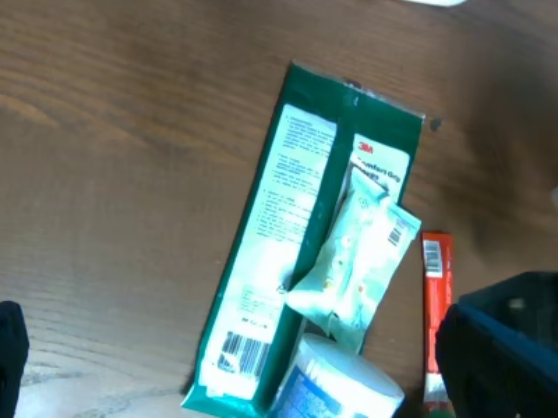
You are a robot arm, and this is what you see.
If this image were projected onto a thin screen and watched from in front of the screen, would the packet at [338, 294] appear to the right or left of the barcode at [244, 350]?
right

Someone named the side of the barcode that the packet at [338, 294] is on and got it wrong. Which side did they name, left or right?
left

